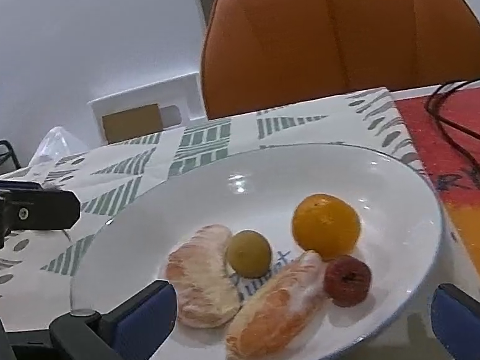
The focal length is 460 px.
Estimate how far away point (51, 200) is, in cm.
19.2
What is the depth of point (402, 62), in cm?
77.6
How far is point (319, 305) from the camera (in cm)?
22.4
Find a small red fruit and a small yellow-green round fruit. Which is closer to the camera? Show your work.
Small red fruit: pixel (347, 279), depth ≈ 22.2 cm
Small yellow-green round fruit: pixel (248, 252), depth ≈ 25.6 cm
Comparison: 22.2 < 25.6
Answer: small red fruit
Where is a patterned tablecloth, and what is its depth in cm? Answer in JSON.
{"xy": [139, 165], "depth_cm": 45.5}
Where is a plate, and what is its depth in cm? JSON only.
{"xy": [176, 202], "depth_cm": 31.7}
